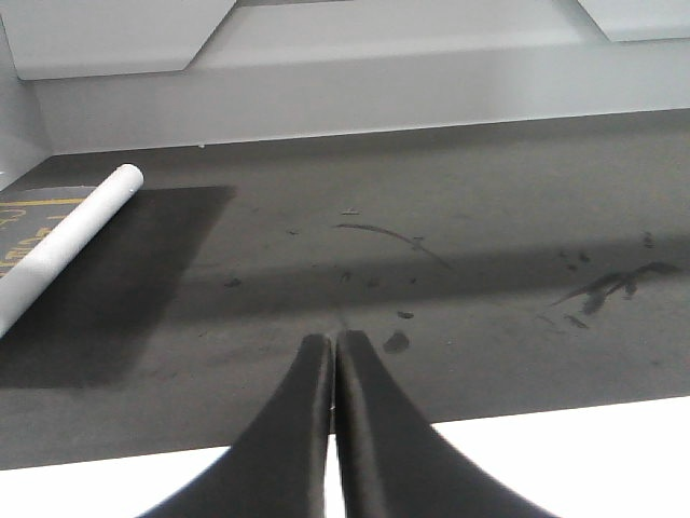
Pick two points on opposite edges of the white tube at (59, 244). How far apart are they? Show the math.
Physical span ≈ 3.2 cm
Opposite edges: (48, 234), (74, 257)
Apparent span = √((74 − 48)² + (257 − 234)²) = 35 px
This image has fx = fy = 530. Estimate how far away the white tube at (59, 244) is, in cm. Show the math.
Depth = focal length × physical span / apparent span = 530 × 3.2 / 35 = 48.5 cm
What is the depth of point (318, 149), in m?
0.899
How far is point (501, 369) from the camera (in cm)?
36.2
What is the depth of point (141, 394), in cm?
36.2
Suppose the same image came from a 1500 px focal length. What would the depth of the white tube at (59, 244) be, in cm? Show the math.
Depth = focal length × physical span / apparent span = 1500 × 3.2 / 35 = 137.1 cm
